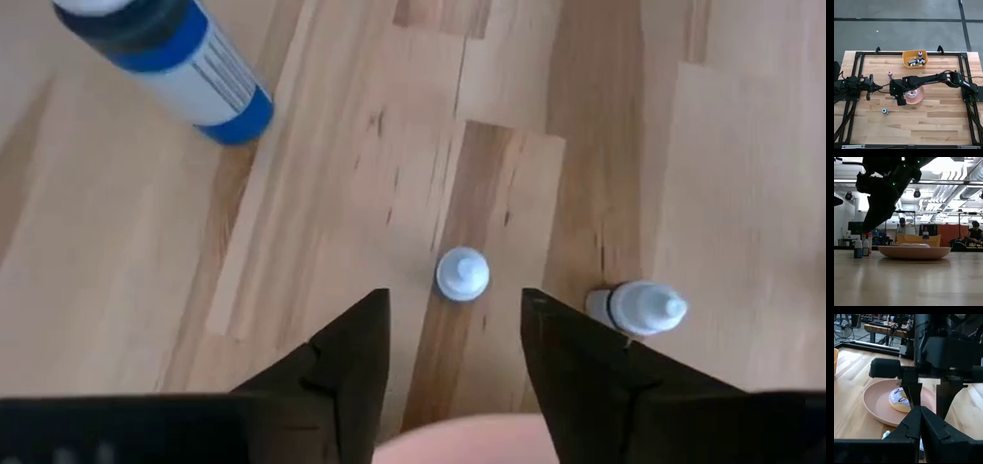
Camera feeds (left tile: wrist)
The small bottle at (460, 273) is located 2 centimeters from the end effector's fingertips.
